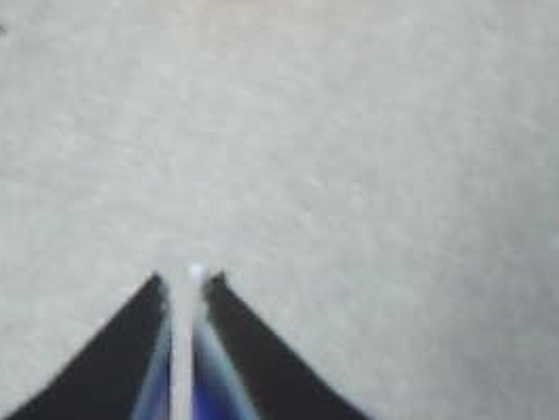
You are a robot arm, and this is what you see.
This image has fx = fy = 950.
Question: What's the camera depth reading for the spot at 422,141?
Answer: 35.7 centimetres

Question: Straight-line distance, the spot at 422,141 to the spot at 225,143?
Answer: 7.2 centimetres

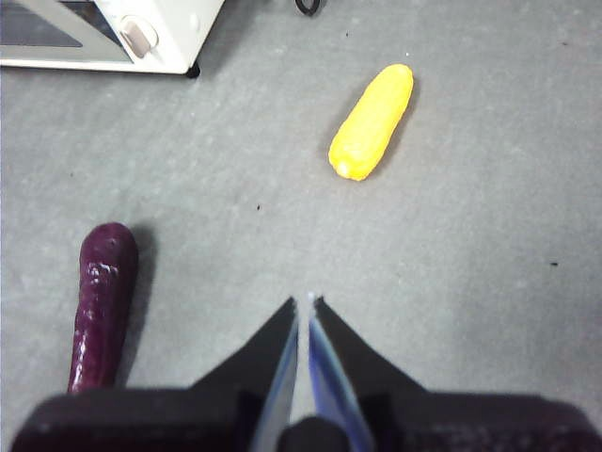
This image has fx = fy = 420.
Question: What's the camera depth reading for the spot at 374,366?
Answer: 8.8 centimetres

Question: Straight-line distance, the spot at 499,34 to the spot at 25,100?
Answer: 55.0 centimetres

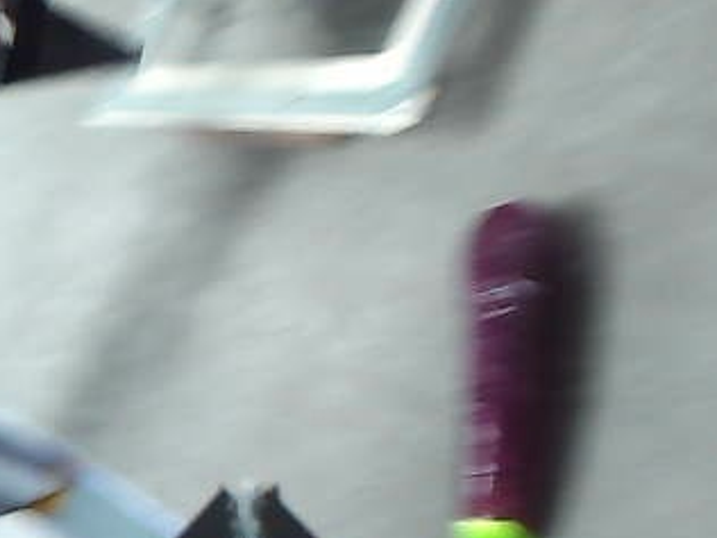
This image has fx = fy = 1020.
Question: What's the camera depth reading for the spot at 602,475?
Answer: 41.1 centimetres

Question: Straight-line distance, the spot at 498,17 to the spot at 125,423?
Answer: 31.8 centimetres

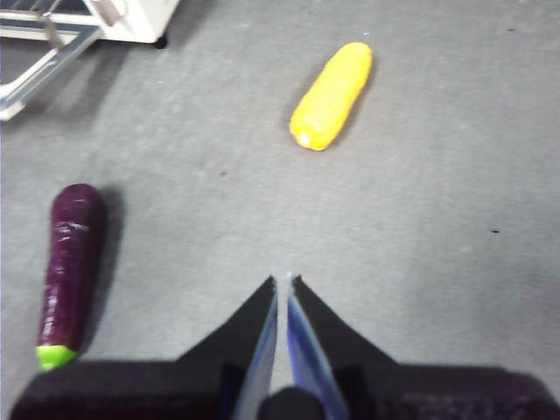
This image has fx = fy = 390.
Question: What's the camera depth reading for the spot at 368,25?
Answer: 44.7 centimetres

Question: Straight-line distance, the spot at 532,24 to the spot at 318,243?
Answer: 33.5 centimetres

